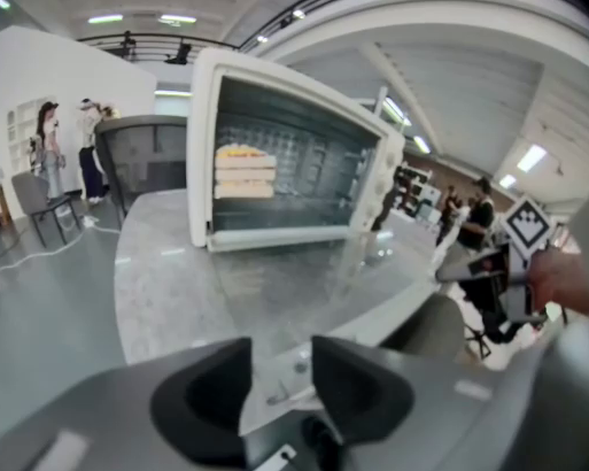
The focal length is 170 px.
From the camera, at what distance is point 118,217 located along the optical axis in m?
0.578

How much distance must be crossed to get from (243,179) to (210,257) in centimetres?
13.0

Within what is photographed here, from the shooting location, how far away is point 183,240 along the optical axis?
0.886 feet

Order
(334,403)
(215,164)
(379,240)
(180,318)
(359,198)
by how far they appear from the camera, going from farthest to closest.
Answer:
(379,240) → (359,198) → (215,164) → (180,318) → (334,403)

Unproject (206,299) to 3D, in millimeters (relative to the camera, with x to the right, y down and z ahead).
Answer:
(-104, 75, 180)

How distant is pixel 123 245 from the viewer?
217 millimetres

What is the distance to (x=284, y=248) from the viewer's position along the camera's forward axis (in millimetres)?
319

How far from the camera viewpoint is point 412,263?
40.6 cm

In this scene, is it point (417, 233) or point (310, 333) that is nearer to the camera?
point (310, 333)

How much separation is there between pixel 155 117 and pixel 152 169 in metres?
0.229

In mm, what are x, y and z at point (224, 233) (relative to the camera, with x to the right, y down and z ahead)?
(-107, -4, 252)

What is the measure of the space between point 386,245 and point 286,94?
432mm

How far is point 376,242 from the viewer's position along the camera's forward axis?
1.505ft

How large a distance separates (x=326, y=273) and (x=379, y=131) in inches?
11.50

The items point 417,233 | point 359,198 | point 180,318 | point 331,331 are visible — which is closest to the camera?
point 180,318

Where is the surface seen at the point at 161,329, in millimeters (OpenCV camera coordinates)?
(-134, 93, 130)

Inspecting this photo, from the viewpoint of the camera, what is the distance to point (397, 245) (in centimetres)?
49.0

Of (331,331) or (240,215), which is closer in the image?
(331,331)

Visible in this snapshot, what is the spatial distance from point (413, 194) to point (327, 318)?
6.887 m

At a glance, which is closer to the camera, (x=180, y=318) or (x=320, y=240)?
(x=180, y=318)

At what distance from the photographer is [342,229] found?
0.400 m

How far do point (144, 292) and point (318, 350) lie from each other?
211 mm

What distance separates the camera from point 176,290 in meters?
0.178
